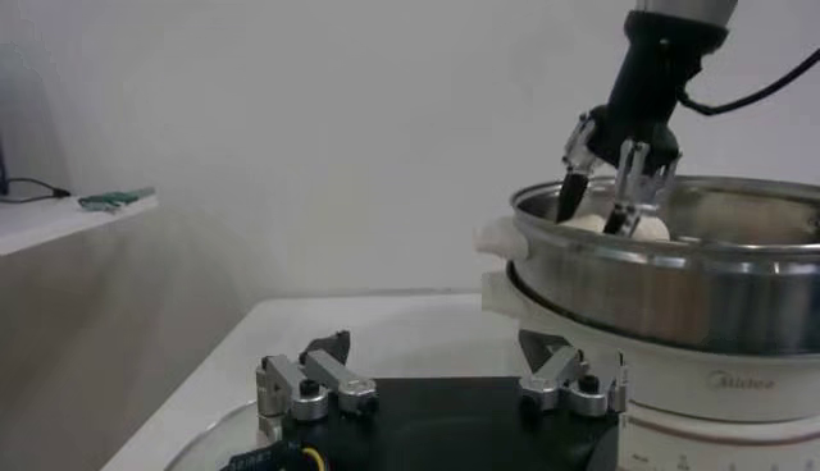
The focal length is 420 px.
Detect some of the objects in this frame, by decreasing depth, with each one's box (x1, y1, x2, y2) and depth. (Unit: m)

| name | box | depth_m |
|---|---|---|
| green object | [78, 187, 155, 212] | 0.549 |
| white electric steamer pot | [475, 177, 820, 471] | 0.267 |

